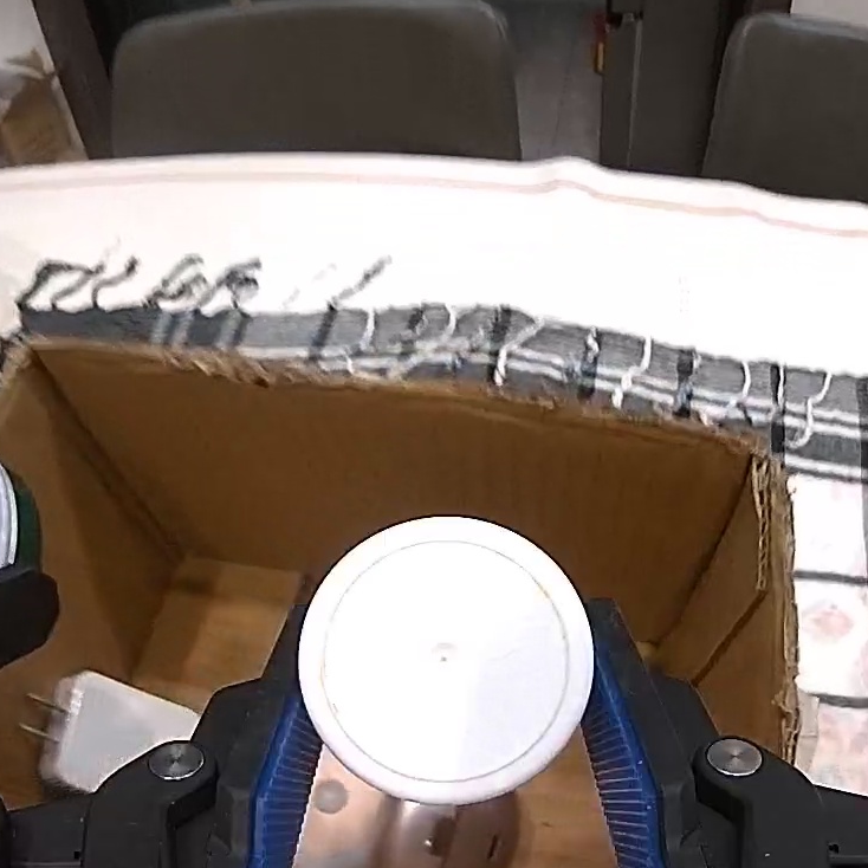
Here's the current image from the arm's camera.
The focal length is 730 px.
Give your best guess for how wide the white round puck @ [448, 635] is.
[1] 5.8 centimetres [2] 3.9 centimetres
2

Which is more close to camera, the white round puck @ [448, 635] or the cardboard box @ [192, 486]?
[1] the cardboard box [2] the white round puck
2

